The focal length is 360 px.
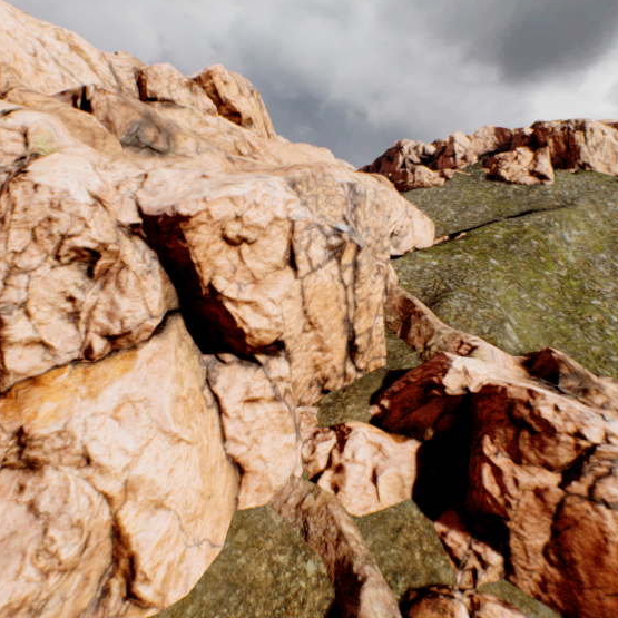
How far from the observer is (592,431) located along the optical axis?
17518 mm

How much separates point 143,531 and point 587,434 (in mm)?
20220

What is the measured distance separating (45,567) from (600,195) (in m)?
89.0

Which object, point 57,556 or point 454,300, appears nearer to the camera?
point 57,556

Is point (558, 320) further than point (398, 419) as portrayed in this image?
Yes

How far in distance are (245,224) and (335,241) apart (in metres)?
6.11

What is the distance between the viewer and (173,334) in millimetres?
18813

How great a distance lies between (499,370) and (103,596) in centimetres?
2678

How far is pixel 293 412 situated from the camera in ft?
67.0

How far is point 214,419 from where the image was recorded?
18.9 metres

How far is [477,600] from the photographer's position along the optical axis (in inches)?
567

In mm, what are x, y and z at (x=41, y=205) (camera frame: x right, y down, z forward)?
(-12348, -4797, 15940)

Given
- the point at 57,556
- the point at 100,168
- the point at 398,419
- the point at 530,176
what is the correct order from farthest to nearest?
the point at 530,176 > the point at 398,419 > the point at 100,168 > the point at 57,556

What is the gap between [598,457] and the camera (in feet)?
54.2

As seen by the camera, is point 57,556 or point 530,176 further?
point 530,176

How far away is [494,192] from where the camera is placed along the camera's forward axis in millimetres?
74754

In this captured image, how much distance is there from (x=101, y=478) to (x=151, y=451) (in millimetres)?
1952

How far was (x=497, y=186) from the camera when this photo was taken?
76484 millimetres

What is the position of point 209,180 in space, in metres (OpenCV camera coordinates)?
(-6.29, -8.12, 22.08)

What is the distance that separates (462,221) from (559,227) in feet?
53.3

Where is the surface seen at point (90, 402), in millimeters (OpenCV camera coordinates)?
(-8961, 3807, 14487)

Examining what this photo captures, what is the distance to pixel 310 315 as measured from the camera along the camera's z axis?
71.4 feet

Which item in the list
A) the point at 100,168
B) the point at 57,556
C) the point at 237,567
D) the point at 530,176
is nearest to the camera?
the point at 57,556
